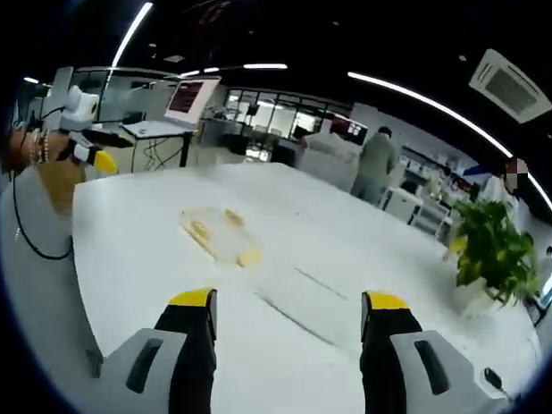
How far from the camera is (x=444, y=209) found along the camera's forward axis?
201.9 cm

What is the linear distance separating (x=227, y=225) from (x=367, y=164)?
2236mm

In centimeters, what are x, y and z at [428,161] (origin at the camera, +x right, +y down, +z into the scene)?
(397.3, -122.7, 368.3)

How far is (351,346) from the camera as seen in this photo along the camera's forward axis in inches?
8.11

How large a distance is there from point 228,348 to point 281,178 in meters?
0.82

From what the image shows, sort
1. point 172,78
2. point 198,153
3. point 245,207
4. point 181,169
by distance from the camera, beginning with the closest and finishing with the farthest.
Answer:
1. point 245,207
2. point 181,169
3. point 198,153
4. point 172,78

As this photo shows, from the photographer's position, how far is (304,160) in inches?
57.35

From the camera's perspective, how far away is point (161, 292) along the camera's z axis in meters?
0.21

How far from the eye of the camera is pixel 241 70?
477.6 cm

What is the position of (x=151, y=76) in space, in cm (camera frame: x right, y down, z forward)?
(-403.8, -414.3, 394.7)

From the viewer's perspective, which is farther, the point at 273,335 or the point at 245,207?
the point at 245,207

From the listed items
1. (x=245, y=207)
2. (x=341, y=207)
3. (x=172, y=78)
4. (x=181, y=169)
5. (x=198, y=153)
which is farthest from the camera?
(x=172, y=78)

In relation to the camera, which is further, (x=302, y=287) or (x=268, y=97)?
(x=268, y=97)

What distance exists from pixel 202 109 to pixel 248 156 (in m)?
4.13

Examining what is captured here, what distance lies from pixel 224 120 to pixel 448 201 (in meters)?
6.05

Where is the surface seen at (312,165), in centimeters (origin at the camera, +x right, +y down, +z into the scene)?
(28.1, -32.2, 144.1)

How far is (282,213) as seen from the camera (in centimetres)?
56.3

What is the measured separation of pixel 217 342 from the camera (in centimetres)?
17.8

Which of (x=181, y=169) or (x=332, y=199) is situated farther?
(x=332, y=199)

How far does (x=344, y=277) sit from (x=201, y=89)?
0.85 metres

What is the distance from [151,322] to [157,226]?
21.6 cm

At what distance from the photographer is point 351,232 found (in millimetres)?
575

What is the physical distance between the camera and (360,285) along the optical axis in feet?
1.12
